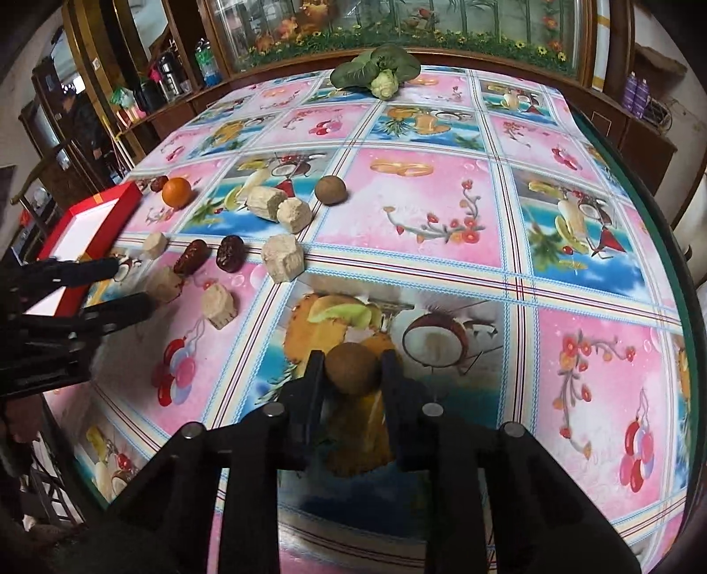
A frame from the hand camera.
Query: From the camera, how far is the point at (527, 261) (cm)?
Result: around 14.9 centimeters
Query: From the camera, how far is the point at (223, 417) (cm)?
Result: around 12.2 centimeters
Query: From the camera, how far is the point at (321, 515) (cm)?
Result: around 8.9 centimeters
Query: From the camera, how far is the point at (203, 242) (cm)?
Result: around 18.6 centimeters
Query: From the camera, how far is the point at (400, 263) (cm)?
Result: around 16.2 centimeters
Query: From the camera, how far is the point at (260, 92) (cm)?
Result: around 45.7 centimeters
